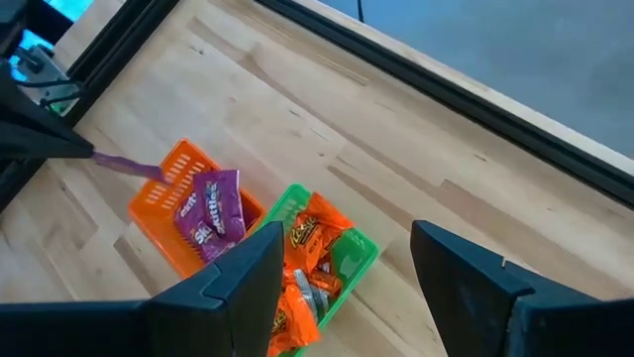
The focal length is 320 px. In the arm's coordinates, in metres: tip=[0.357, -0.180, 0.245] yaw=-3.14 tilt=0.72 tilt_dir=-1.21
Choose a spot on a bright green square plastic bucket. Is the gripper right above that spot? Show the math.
Bright green square plastic bucket: at (355, 251)
Going straight down, the gripper lands at: (404, 267)
Gap right in the picture: about -0.047 m
Gap up in the picture: about 0.015 m
Picture right, in the arm's axes = (cos(yaw), sin(yaw)) = (cos(-3.14), sin(-3.14)) = (-1.000, -0.002)
Picture up, in the arm's axes = (-sin(yaw), cos(yaw)) = (0.002, -1.000)
Move = gap right * picture right + gap up * picture up = -0.047 * (-1.000, -0.002) + 0.015 * (0.002, -1.000) = (0.047, -0.015) m
Target = tip + move = (0.357, -0.180) + (0.047, -0.015) = (0.404, -0.195) m
Distance to move = sqrt(0.047^2 + (-0.015)^2) = 0.049 m
Lined up (within 0.02 m)? 0.049 >= 0.02, so no
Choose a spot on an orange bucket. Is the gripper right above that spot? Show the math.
Orange bucket: at (153, 206)
Going straight down, the gripper lands at: (404, 267)
Gap right in the picture: about -0.302 m
Gap up in the picture: about 0.073 m
Picture right, in the arm's axes = (cos(yaw), sin(yaw)) = (cos(-3.14), sin(-3.14)) = (-1.000, -0.002)
Picture up, in the arm's axes = (-sin(yaw), cos(yaw)) = (0.002, -1.000)
Move = gap right * picture right + gap up * picture up = -0.302 * (-1.000, -0.002) + 0.073 * (0.002, -1.000) = (0.302, -0.072) m
Target = tip + move = (0.357, -0.180) + (0.302, -0.072) = (0.659, -0.252) m
Distance to move = sqrt(0.302^2 + (-0.072)^2) = 0.310 m
Lined up (within 0.02 m)? 0.310 >= 0.02, so no
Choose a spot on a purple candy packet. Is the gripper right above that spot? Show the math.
Purple candy packet: at (216, 186)
Going straight down, the gripper lands at: (404, 267)
Gap right in the picture: about -0.197 m
Gap up in the picture: about 0.086 m
Picture right, in the arm's axes = (cos(yaw), sin(yaw)) = (cos(-3.14), sin(-3.14)) = (-1.000, -0.002)
Picture up, in the arm's axes = (-sin(yaw), cos(yaw)) = (0.002, -1.000)
Move = gap right * picture right + gap up * picture up = -0.197 * (-1.000, -0.002) + 0.086 * (0.002, -1.000) = (0.197, -0.086) m
Target = tip + move = (0.357, -0.180) + (0.197, -0.086) = (0.554, -0.266) m
Distance to move = sqrt(0.197^2 + (-0.086)^2) = 0.215 m
Lined up (within 0.02 m)? 0.215 >= 0.02, so no
